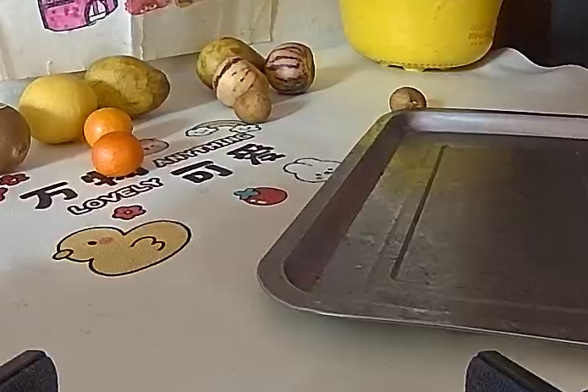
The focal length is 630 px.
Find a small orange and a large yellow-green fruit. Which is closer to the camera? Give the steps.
Small orange: pixel (115, 153), depth: about 40.3 cm
Large yellow-green fruit: pixel (53, 104), depth: about 45.4 cm
Depths: 40.3 < 45.4
Answer: small orange
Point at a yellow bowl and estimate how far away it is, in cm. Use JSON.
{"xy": [411, 24], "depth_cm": 60.7}
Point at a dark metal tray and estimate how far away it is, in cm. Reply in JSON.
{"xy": [542, 226], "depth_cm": 31.9}
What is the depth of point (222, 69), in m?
0.53
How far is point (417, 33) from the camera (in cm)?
61.3
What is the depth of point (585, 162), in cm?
39.3
